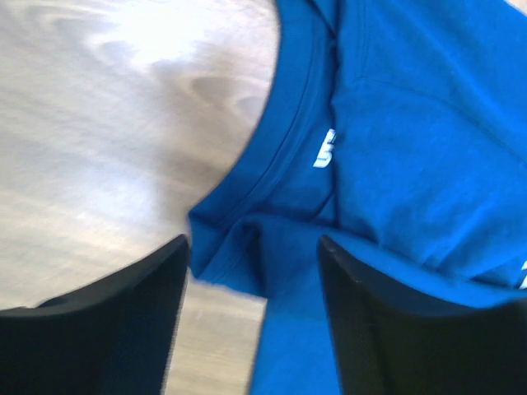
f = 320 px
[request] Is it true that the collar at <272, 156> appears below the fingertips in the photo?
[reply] no
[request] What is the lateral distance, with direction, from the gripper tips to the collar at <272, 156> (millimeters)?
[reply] right 10 millimeters
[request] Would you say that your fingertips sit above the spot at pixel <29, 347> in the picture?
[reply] yes
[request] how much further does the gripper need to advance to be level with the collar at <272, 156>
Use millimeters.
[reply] 58 millimeters
